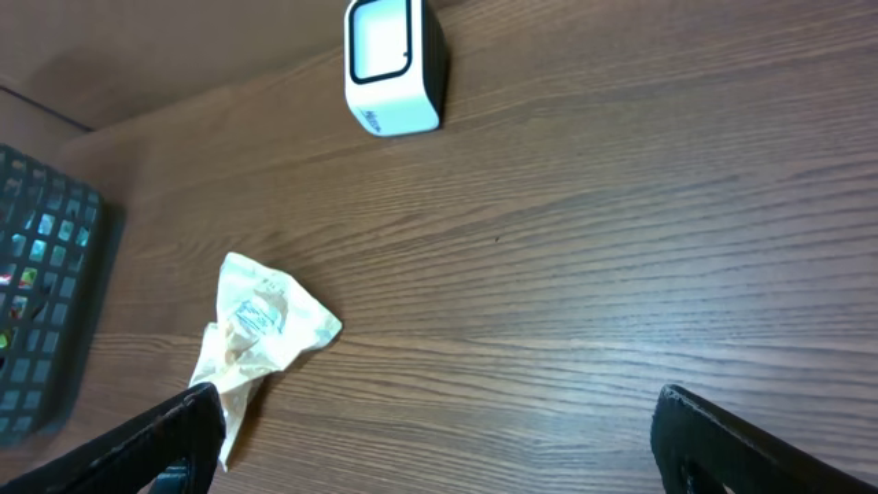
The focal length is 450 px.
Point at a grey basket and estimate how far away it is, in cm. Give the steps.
Pixel: (52, 210)
Opposite edges: (53, 170), (53, 421)
Apparent size = 421 − 170 = 251 px
Physical size ≈ 32.7 cm
Distance from the camera = focal length × physical size / apparent size = 450 × 32.7 / 251 = 58.6 cm
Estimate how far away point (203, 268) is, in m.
0.560
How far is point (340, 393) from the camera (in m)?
0.412
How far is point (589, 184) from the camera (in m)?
0.369
